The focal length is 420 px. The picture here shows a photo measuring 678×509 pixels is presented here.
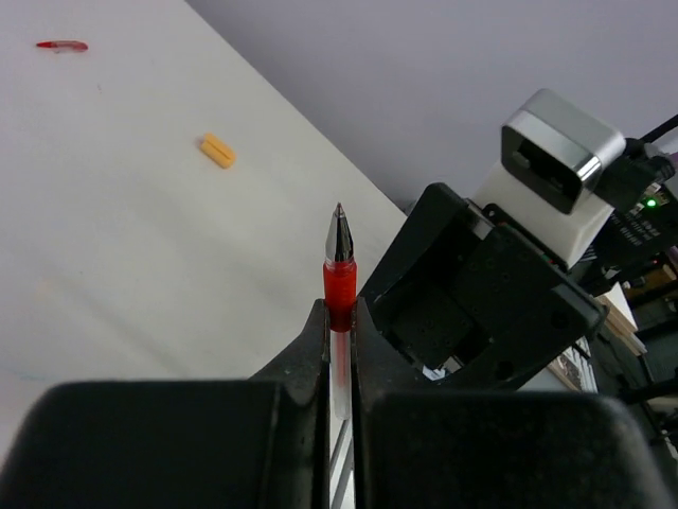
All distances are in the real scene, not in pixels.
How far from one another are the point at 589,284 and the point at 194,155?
426 mm

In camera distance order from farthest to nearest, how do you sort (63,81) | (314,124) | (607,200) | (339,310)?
(314,124) → (63,81) → (607,200) → (339,310)

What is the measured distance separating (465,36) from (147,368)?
628 millimetres

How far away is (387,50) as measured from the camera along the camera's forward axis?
0.675m

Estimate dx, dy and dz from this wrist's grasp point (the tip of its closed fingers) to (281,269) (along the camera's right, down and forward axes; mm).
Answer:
(-72, -3, 333)

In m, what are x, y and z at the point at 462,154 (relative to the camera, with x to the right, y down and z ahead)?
(0.210, -0.182, 0.742)

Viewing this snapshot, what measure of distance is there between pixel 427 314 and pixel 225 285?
0.255m

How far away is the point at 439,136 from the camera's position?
2.408 feet

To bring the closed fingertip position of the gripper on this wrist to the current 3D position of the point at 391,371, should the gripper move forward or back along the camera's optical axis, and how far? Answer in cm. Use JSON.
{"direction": "back", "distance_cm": 6.4}

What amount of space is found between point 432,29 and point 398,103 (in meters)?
0.125

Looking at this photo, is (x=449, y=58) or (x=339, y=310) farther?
(x=449, y=58)

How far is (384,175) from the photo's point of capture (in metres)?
0.804

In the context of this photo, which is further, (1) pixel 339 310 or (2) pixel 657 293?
(2) pixel 657 293

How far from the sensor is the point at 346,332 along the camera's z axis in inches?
4.33

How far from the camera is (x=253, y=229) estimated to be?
488 mm

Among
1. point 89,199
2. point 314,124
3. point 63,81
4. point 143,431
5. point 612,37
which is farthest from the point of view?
point 314,124

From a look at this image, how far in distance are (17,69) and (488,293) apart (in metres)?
0.472

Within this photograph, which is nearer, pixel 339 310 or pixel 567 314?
pixel 339 310

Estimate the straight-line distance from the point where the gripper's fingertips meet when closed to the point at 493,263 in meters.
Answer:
0.089

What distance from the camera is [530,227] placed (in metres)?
0.201

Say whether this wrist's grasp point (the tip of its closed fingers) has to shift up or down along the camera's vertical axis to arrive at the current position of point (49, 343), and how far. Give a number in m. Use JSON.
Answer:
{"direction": "down", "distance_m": 0.044}

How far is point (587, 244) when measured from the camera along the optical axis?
19.3 cm

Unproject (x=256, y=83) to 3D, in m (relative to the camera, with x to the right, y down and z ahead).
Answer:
(-0.142, -0.278, 0.665)

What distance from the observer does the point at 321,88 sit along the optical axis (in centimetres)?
73.9

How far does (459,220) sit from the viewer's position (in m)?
0.203

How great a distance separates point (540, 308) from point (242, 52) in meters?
0.732

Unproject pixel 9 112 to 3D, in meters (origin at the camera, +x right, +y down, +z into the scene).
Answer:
(-0.298, -0.127, 0.365)
